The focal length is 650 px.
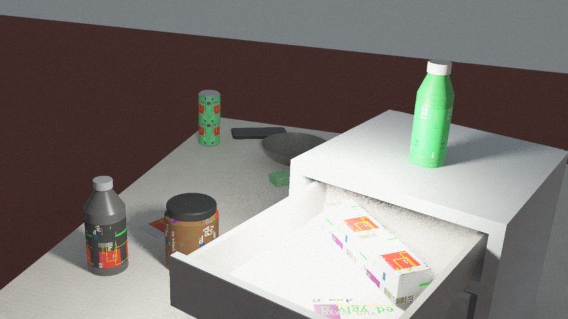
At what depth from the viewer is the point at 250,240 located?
2.532 ft

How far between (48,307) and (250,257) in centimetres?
38.7

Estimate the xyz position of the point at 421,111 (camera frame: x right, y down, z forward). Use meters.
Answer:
(0.178, -0.063, 0.848)

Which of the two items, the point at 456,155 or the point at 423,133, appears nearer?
the point at 423,133

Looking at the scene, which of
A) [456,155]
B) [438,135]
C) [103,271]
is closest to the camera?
[438,135]

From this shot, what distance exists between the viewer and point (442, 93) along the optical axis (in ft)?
2.727

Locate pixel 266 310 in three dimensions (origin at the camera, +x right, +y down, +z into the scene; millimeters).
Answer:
(-16, 141, 609)

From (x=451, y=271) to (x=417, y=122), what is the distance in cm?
23.9

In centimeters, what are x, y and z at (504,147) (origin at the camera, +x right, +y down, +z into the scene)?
(32.3, -1.8, 95.5)

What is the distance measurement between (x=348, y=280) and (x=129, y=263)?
0.491 metres

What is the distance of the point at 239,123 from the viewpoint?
179.6 centimetres

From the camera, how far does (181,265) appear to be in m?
0.661

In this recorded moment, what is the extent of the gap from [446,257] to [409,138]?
0.222m

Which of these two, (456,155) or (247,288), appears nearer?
(247,288)

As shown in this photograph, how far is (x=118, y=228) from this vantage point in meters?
1.047

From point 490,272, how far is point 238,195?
0.706 metres

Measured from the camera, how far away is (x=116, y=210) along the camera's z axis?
1.036 metres

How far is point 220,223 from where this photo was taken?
125.2 cm

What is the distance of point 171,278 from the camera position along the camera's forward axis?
26.66 inches

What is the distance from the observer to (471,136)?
99.3cm

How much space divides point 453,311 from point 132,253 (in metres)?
0.588

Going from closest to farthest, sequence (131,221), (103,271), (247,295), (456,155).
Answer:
(247,295), (456,155), (103,271), (131,221)

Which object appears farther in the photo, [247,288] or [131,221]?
[131,221]
